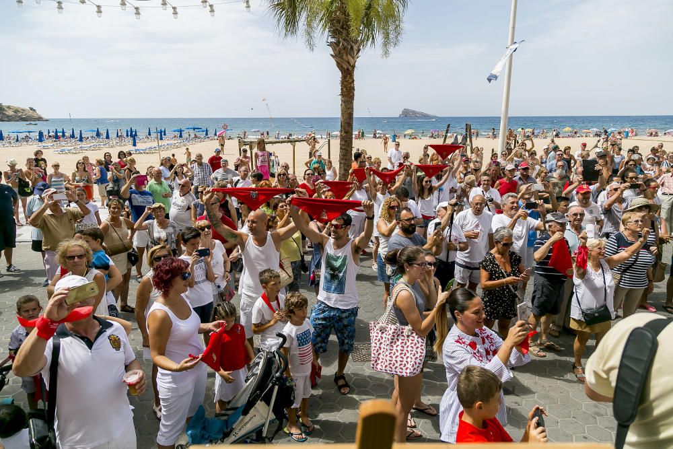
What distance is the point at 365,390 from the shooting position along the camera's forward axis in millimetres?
5062

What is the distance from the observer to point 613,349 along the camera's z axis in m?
1.47

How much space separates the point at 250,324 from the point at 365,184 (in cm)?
448

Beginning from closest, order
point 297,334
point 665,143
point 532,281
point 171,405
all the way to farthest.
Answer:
point 171,405 → point 297,334 → point 532,281 → point 665,143

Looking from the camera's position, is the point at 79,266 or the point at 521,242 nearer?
the point at 79,266

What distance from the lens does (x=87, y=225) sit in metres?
6.78

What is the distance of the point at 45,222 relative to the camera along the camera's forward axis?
21.3 feet

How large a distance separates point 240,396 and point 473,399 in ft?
6.45

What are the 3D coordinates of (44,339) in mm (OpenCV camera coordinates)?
(-1666, 657, 2383)

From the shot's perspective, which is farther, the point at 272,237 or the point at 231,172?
the point at 231,172

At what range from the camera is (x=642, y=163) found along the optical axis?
49.2 ft

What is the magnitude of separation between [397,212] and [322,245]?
1690 mm

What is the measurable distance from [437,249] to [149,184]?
6.75m

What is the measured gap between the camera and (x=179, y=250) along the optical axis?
7.12 m

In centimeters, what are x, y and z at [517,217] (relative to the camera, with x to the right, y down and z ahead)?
(279, -11, 641)

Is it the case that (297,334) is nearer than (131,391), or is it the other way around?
(131,391)

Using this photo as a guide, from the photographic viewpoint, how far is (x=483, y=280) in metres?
5.21

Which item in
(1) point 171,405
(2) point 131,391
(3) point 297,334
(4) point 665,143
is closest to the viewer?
(2) point 131,391

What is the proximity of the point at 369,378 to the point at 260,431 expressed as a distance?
204cm

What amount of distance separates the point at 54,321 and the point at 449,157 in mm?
11423

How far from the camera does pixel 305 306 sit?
4340 millimetres

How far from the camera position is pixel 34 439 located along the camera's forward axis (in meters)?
2.92

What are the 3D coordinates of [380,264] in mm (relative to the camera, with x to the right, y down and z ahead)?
(759, 683, 7184)
